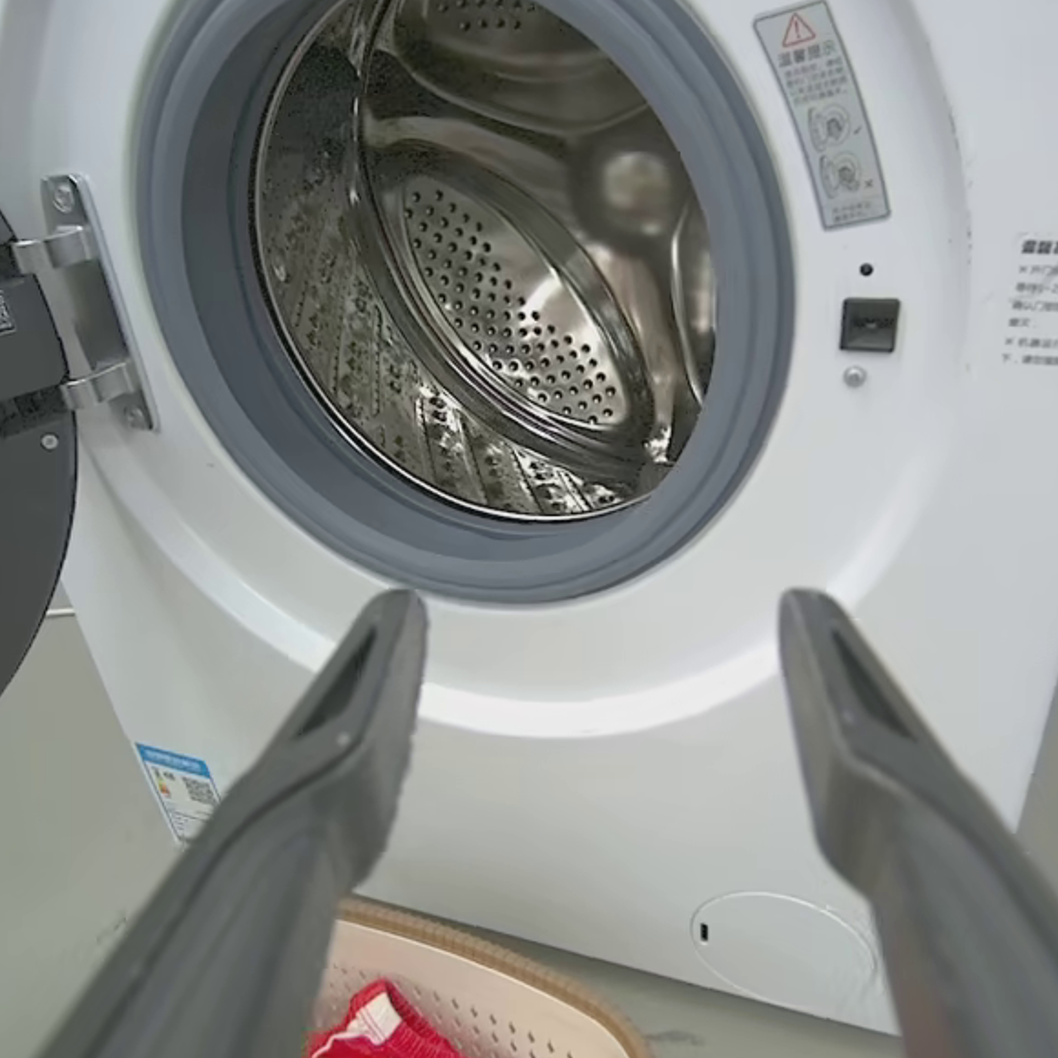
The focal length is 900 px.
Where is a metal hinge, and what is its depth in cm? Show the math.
Position in the image: (72, 312)
Opposite edges: (43, 181), (108, 404)
Size in pixels = √((108 − 43)² + (404 − 181)²) = 232 px
Physical size ≈ 11.9 cm
Distance from the camera = focal length × physical size ÷ size in pixels = 900 × 11.9 ÷ 232 = 46.2 cm
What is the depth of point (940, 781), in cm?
8.3
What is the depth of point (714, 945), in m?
0.59
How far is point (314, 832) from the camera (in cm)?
8.1
